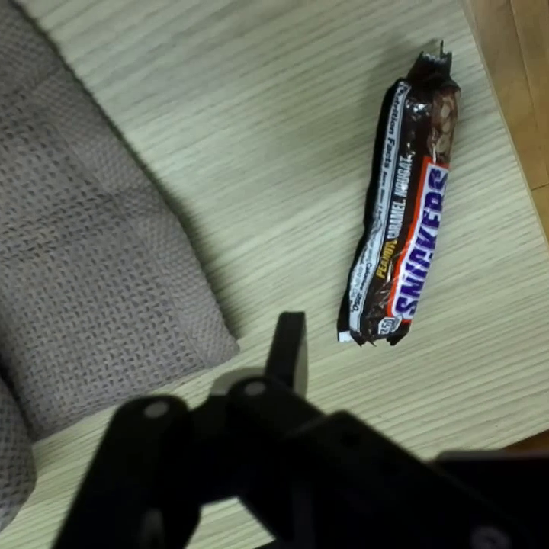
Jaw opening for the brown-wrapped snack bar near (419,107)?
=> 31 millimeters
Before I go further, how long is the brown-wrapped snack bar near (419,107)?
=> 126 millimeters
